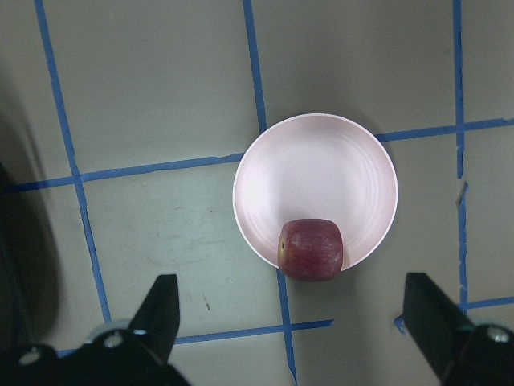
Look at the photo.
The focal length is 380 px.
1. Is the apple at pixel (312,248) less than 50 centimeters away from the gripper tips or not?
Yes
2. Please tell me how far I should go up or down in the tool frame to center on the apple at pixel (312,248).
Down by 7.3 centimeters
